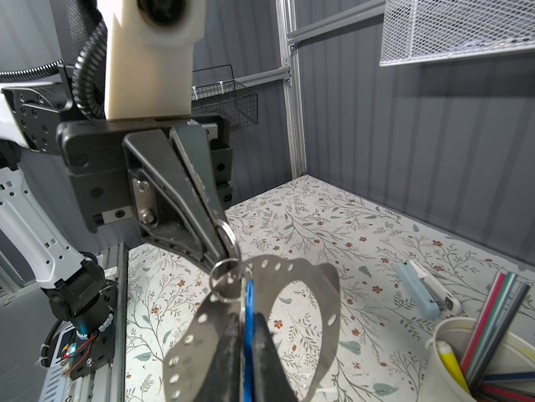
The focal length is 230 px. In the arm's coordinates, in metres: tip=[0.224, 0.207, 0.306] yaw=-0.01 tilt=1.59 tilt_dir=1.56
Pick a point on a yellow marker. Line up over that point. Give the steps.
Yellow marker: pixel (449, 360)
Spot straight below the gripper: (244, 324)
Offset right in the picture: about 0.187 m
Offset up in the picture: about 0.077 m, after correcting for the viewing angle (in raw pixels, the point is below the landing spot)
Picture right, in the arm's axes = (cos(yaw), sin(yaw)) = (cos(-0.01), sin(-0.01)) = (1.000, -0.010)
Picture up, in the arm's axes = (-sin(yaw), cos(yaw)) = (0.010, 1.000)
Move = offset right * picture right + offset up * picture up = 0.187 * (1.000, -0.010) + 0.077 * (0.010, 1.000) = (0.188, 0.075) m
Target = tip + move = (0.224, 0.207) + (0.188, 0.075) = (0.412, 0.282) m
Length of the move = sqrt(0.188^2 + 0.075^2) = 0.202 m
Lined up to begin with (within 0.02 m)? 0.202 >= 0.02, so no
